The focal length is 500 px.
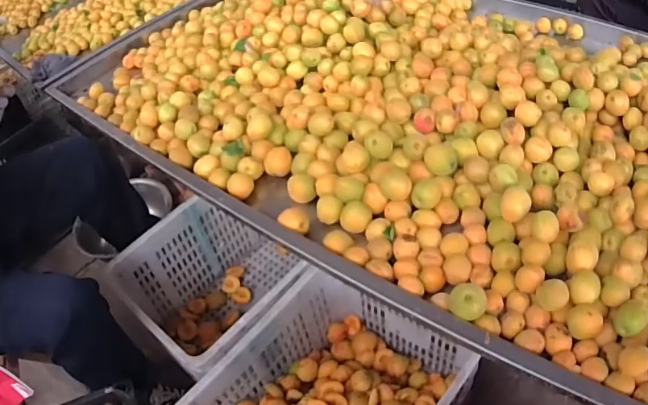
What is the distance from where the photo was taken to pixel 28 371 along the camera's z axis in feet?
3.433

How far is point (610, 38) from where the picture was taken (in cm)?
116.3

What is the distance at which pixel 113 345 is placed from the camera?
2.552 feet

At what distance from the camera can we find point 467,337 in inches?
23.12

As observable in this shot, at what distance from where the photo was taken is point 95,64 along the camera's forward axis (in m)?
1.380

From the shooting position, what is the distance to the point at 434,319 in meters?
0.616

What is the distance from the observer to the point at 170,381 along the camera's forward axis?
1004 mm

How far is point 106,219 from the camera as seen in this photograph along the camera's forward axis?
3.622ft
